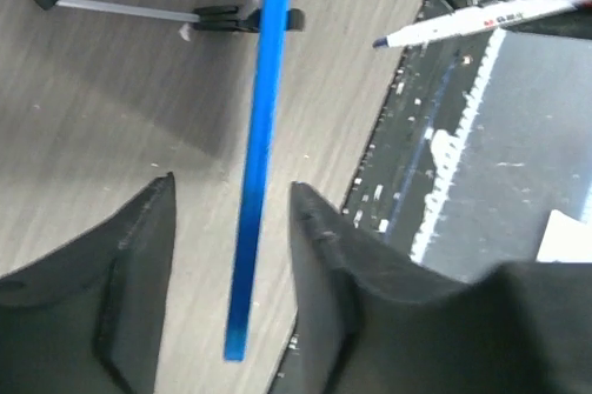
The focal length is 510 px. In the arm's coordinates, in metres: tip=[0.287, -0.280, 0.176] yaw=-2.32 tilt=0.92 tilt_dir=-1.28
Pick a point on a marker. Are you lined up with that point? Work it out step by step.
Marker: at (476, 19)
Going straight down, the gripper lands at: (72, 132)
Gap right in the image ≈ 0.117 m
Gap up in the image ≈ 0.056 m
Image right, in the arm's axes = (cos(yaw), sin(yaw)) = (cos(-2.32), sin(-2.32)) = (-0.681, -0.732)
Image up, in the arm's axes = (-sin(yaw), cos(yaw)) = (0.732, -0.681)
Move = gap right * image right + gap up * image up = 0.117 * (-0.681, -0.732) + 0.056 * (0.732, -0.681) = (-0.039, -0.124) m
Target = tip + move = (0.287, -0.280) + (-0.039, -0.124) = (0.248, -0.404) m
Length of the move = sqrt((-0.039)^2 + (-0.124)^2) = 0.130 m
Lined up (within 0.02 m)? 0.130 >= 0.02, so no
